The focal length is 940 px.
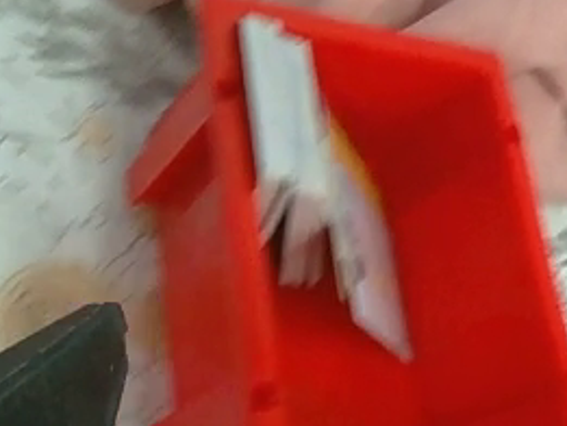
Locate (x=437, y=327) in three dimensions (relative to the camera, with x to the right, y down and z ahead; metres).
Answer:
(0.058, 0.042, 0.343)

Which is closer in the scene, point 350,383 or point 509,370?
point 509,370

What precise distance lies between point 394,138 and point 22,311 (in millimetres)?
146

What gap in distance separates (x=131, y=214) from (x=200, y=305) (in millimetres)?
61

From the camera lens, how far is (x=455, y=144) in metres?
0.340

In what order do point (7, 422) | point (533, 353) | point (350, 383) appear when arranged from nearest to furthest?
point (7, 422) → point (533, 353) → point (350, 383)

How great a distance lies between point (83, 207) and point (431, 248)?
0.413 ft

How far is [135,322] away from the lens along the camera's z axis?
316 millimetres

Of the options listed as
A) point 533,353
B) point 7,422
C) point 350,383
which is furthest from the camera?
point 350,383

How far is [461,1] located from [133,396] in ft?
0.586

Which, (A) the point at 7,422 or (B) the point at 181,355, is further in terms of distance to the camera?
(B) the point at 181,355

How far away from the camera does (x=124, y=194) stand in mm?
332

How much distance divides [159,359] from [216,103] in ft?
0.310

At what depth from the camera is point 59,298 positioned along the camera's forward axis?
1.007ft

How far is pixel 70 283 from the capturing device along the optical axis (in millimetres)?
311

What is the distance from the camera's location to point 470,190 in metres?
0.334

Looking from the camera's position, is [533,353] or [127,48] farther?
[127,48]

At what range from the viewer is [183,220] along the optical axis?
0.997ft

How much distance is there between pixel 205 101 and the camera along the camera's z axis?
0.274 m

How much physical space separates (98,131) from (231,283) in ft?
0.363

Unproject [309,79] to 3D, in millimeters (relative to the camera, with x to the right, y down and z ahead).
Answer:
(9, -40, 284)

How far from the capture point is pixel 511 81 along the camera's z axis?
0.373 m

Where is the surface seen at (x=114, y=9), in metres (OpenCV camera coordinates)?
(-0.063, -0.076, 0.360)
